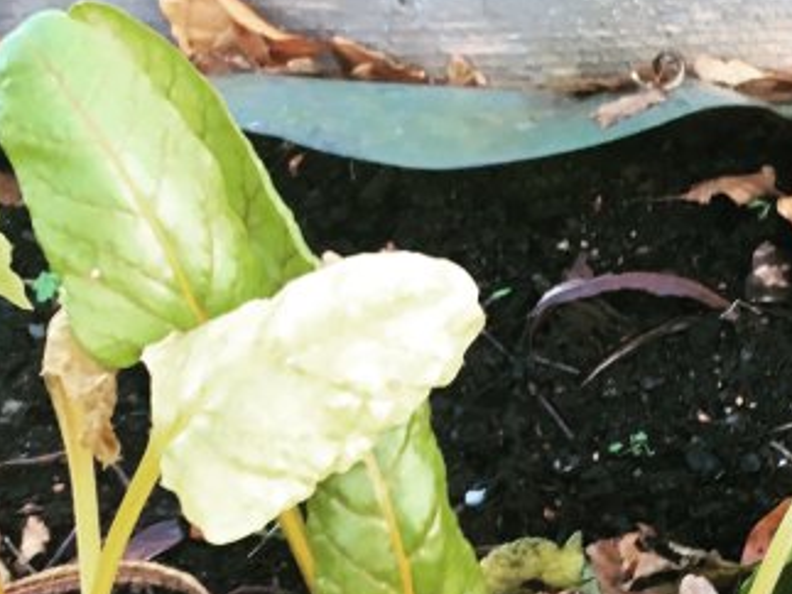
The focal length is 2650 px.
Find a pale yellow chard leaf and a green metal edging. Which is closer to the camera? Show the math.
Pale yellow chard leaf: pixel (302, 384), depth ≈ 94.9 cm
Green metal edging: pixel (577, 126), depth ≈ 113.5 cm
Depths: 94.9 < 113.5
Closer to the camera: pale yellow chard leaf
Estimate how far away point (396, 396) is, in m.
0.952
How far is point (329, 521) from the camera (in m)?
0.994
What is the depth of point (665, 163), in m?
1.134
